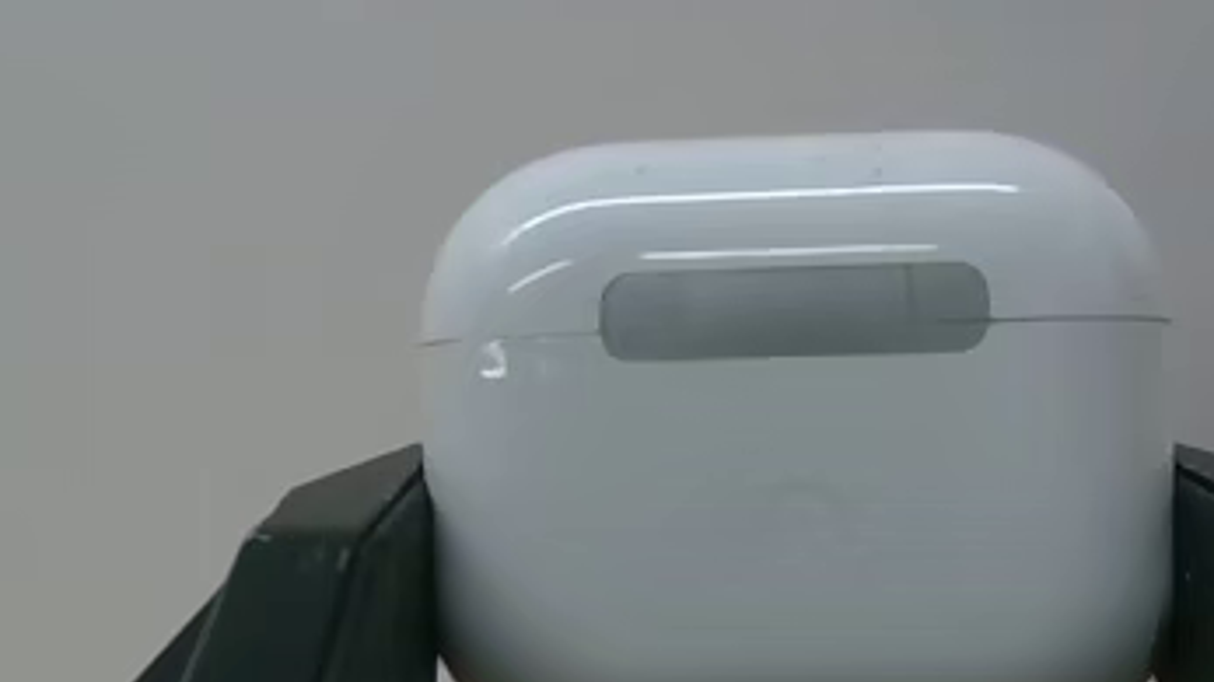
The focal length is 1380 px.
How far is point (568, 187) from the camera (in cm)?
8.8
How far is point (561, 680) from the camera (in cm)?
8.8
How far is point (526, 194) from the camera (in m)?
0.09
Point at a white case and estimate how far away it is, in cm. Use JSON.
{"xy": [802, 449], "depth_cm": 8.7}
